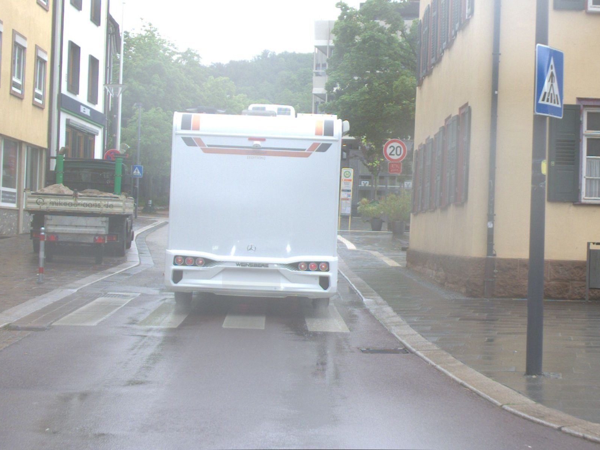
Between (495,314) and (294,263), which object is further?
(495,314)

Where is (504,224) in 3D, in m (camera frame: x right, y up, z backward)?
(3.22, 0.00, -20.17)

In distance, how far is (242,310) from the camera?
53.4ft

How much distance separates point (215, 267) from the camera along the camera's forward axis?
16.2m

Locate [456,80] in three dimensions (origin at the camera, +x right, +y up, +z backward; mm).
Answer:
(3110, 2865, -25529)

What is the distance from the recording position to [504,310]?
66.4ft

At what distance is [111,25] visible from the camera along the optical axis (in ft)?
169

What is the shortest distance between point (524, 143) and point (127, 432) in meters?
13.0

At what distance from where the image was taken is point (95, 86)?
1924 inches

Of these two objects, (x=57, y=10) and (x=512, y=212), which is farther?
(x=57, y=10)

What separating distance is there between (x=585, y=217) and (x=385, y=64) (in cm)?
1763

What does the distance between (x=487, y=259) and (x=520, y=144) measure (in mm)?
1885

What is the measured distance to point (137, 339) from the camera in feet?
45.2

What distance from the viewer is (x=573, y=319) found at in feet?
66.3

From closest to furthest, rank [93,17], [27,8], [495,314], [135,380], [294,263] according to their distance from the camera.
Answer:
[135,380] < [294,263] < [495,314] < [27,8] < [93,17]

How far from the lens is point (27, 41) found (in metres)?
39.2

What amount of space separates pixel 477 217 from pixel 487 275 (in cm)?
141

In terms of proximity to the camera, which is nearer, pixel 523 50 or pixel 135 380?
pixel 135 380

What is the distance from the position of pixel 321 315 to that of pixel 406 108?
20.4 meters

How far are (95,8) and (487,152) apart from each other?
3072cm

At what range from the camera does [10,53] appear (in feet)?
122

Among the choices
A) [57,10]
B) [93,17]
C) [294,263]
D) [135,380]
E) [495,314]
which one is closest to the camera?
[135,380]

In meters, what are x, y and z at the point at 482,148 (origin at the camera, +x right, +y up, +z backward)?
(2.96, 1.24, -20.89)
